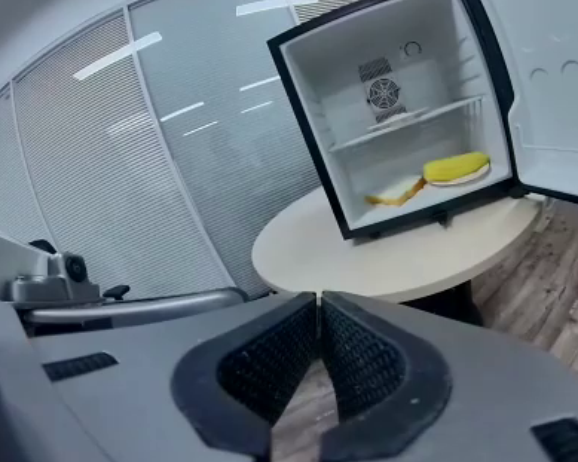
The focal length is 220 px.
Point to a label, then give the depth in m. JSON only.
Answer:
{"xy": [379, 73], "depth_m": 0.466}

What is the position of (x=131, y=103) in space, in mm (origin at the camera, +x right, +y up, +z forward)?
(-1048, 761, 1167)

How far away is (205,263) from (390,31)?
1577 mm

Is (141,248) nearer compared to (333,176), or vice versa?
(333,176)

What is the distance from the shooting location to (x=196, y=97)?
121.5cm

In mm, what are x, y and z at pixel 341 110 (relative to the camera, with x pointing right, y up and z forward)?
(138, 326, 541)

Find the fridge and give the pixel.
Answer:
(320, 100)

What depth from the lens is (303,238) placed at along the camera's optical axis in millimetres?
659

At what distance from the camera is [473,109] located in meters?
0.348

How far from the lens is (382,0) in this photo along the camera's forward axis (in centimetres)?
24.8

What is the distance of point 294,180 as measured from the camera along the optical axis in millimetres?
1459

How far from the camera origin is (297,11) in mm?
1135

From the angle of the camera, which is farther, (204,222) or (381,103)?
(204,222)

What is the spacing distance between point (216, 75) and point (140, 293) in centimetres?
159.9

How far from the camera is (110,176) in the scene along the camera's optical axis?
1.280 meters

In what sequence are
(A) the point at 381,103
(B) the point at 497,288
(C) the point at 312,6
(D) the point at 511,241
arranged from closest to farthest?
(D) the point at 511,241
(A) the point at 381,103
(B) the point at 497,288
(C) the point at 312,6

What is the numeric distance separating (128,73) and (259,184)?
3.832 ft

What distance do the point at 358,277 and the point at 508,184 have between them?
36.8 cm

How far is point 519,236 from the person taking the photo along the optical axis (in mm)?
263
